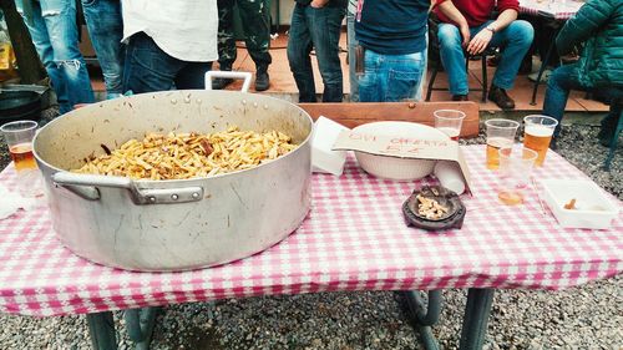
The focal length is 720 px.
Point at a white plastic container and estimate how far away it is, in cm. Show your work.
Position in the image: (584, 203)
Endpoints: (541, 183), (613, 218)
Size in the image = sqrt((613 - 541)^2 + (218 - 183)^2) = 80 px
Physical size ≈ 16.7 cm
Depth = focal length * physical size / size in the image = 720 * 16.7 / 80 = 150.3 cm
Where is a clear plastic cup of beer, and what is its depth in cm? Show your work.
Position in the image: (515, 175)
Endpoints: (508, 204), (520, 147)
Size in the image = sqrt((520 - 508)^2 + (204 - 147)^2) = 58 px
Physical size ≈ 12.9 cm
Depth = focal length * physical size / size in the image = 720 * 12.9 / 58 = 160.1 cm
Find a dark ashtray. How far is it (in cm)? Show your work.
Position in the image: (441, 216)
Endpoints: (403, 207), (465, 211)
Size in the image = sqrt((465 - 403)^2 + (211 - 207)^2) = 62 px
Physical size ≈ 12.6 cm
Depth = focal length * physical size / size in the image = 720 * 12.6 / 62 = 146.3 cm
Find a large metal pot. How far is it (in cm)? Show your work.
Position in the image: (173, 203)
Endpoints: (46, 188), (308, 178)
Size in the image = sqrt((308 - 46)^2 + (188 - 178)^2) = 262 px
Physical size ≈ 47.2 cm
Depth = focal length * physical size / size in the image = 720 * 47.2 / 262 = 129.7 cm
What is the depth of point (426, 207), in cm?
146.8
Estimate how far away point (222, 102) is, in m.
1.669
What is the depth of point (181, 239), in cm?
126.7
